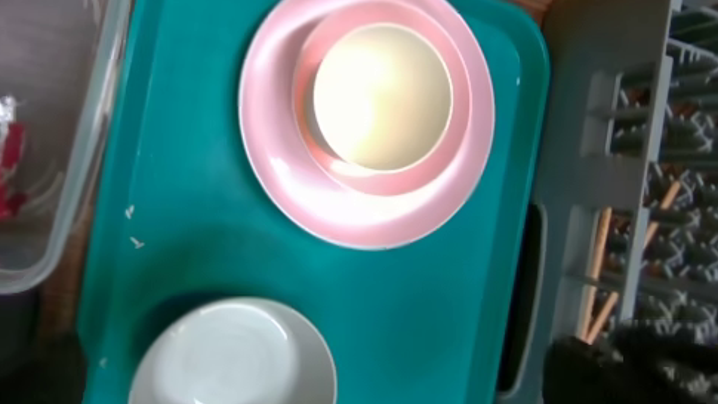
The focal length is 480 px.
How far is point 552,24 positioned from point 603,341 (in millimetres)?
243

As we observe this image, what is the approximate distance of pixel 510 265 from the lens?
0.388 m

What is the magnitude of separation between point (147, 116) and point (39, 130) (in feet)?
0.198

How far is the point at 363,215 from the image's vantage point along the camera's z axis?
33.6 cm

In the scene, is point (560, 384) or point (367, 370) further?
point (367, 370)

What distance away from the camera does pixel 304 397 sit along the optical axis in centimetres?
31.7

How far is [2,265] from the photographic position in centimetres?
18.8

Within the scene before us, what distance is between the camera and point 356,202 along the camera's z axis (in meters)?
0.336

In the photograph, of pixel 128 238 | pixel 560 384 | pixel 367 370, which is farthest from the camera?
pixel 367 370

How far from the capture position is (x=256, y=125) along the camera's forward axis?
0.973ft

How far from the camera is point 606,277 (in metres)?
0.342

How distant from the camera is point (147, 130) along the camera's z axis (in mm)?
287

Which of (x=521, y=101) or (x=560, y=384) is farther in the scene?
(x=521, y=101)

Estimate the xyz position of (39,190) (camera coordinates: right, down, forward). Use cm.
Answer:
(-18.2, -0.7, 25.8)

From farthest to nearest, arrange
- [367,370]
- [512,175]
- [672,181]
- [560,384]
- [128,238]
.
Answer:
[672,181], [512,175], [367,370], [128,238], [560,384]

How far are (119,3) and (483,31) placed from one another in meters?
0.259

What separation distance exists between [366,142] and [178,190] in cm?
13.0

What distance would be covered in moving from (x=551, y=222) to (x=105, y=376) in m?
0.325

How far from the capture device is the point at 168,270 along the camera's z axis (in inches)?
11.76

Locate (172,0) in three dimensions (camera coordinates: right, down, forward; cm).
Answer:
(-11.7, -12.6, 28.6)

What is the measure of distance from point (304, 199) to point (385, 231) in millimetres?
64

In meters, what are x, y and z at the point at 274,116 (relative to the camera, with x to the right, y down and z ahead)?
(-0.055, -0.055, 0.304)

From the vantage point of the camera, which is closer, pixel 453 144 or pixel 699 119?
pixel 453 144
